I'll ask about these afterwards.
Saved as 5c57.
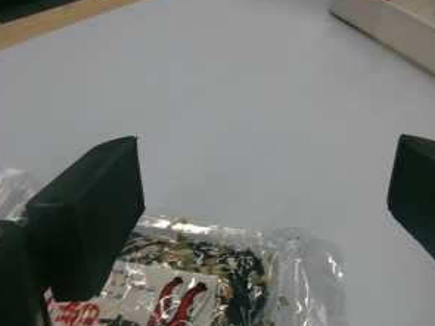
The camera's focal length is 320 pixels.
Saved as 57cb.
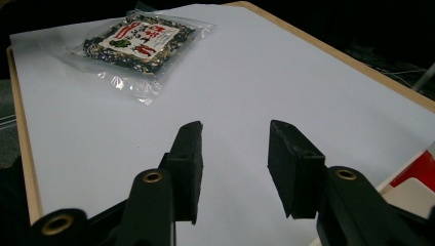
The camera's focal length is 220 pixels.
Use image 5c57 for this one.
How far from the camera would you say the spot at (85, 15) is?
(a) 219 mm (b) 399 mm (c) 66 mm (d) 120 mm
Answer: (b) 399 mm
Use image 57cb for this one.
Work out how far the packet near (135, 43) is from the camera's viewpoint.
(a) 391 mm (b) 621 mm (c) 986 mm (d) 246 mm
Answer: (a) 391 mm
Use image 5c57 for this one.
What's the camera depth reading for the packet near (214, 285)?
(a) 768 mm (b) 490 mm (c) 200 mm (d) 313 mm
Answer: (c) 200 mm
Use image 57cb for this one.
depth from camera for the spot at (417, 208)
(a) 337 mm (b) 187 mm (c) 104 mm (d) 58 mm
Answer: (b) 187 mm
